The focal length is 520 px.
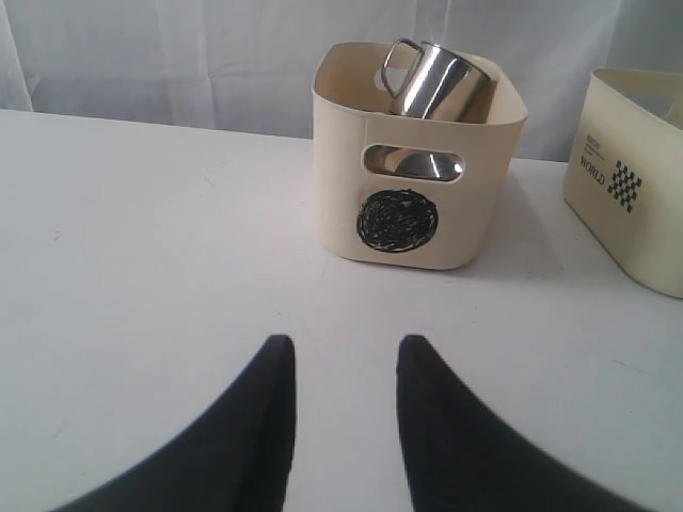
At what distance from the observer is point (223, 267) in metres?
0.453

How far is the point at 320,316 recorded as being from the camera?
0.407 m

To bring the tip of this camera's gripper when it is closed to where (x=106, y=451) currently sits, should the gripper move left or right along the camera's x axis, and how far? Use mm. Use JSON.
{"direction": "left", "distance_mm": 130}

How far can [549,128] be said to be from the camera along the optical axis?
741mm

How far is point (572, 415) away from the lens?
345 mm

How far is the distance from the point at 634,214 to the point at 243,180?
1.307 ft

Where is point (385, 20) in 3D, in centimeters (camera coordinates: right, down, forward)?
(6.0, -27.6, 69.0)

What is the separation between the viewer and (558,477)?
67mm

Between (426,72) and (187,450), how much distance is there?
0.510m

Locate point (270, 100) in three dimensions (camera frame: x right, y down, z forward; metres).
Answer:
(-0.099, -0.187, 0.749)

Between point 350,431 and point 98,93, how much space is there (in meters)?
0.651

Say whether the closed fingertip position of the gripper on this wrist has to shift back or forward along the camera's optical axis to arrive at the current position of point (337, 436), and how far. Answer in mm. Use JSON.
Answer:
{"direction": "forward", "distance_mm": 193}

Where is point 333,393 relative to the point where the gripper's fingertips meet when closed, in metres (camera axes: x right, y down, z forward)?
(-0.006, 0.073, 0.222)

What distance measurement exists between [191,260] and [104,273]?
69mm

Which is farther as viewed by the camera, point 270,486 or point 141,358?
point 141,358

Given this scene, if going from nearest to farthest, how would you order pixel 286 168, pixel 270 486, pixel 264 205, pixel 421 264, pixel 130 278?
pixel 270 486, pixel 130 278, pixel 421 264, pixel 264 205, pixel 286 168

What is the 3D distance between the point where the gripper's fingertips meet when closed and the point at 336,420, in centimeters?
22.0

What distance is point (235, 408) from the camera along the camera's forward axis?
0.085 meters

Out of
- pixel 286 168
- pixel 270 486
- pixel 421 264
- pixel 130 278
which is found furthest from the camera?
pixel 286 168

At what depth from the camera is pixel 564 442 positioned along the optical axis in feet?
1.067

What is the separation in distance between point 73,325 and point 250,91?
0.458 meters

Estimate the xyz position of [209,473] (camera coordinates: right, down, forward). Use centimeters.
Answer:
(-1.6, 3.0, 6.7)

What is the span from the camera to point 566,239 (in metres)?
0.552

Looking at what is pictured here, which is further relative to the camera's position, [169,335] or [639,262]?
[639,262]

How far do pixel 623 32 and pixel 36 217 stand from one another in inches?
27.90

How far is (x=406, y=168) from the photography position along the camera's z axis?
16.78 inches
